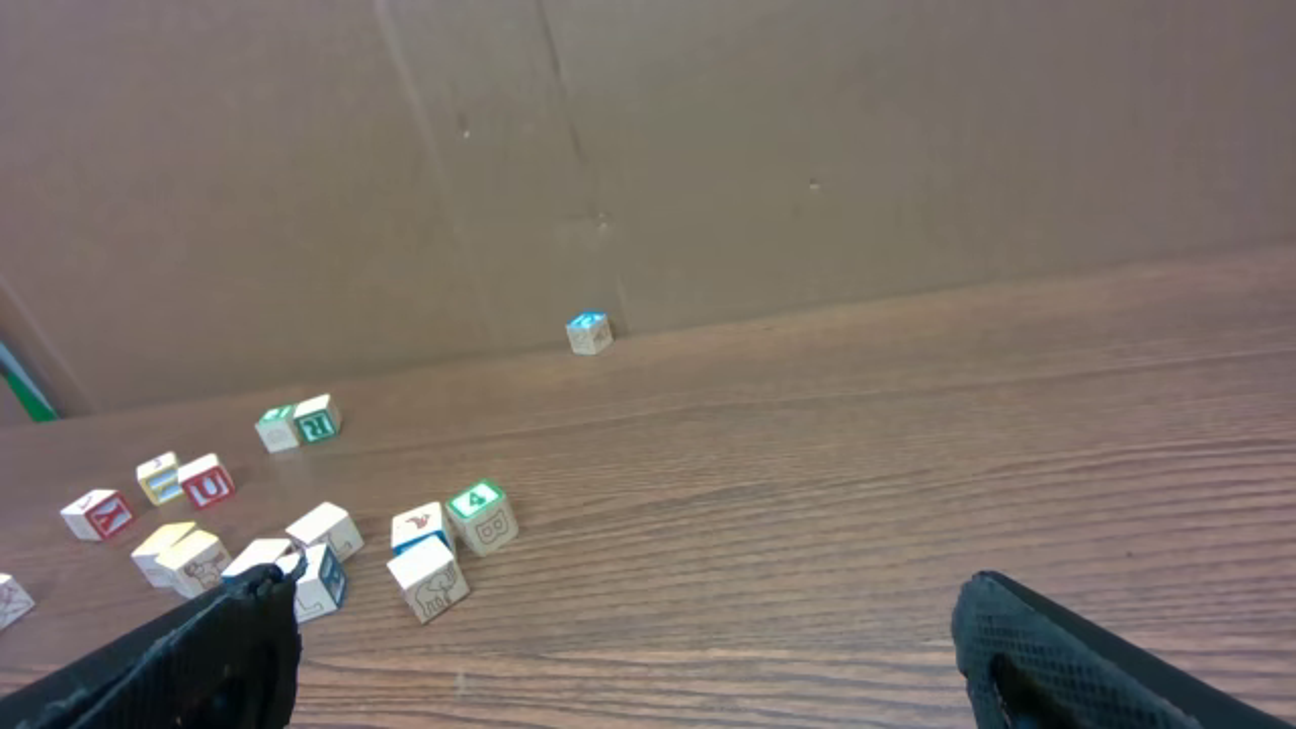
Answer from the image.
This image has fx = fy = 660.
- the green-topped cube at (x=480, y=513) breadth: 33 mm.
